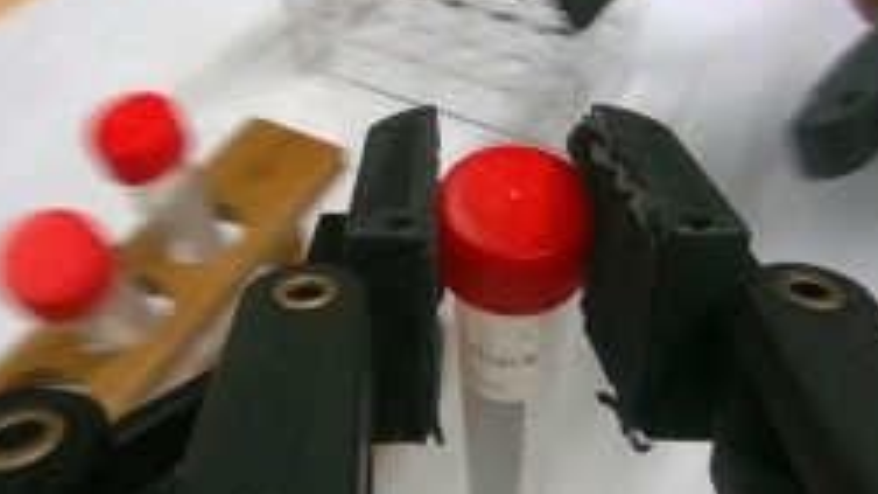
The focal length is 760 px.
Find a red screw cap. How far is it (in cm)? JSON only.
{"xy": [515, 204], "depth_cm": 8.6}
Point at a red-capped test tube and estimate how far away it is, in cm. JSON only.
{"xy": [145, 141], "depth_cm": 16.6}
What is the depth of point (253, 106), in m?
0.378
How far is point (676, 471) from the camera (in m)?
0.241
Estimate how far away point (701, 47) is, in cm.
40.6
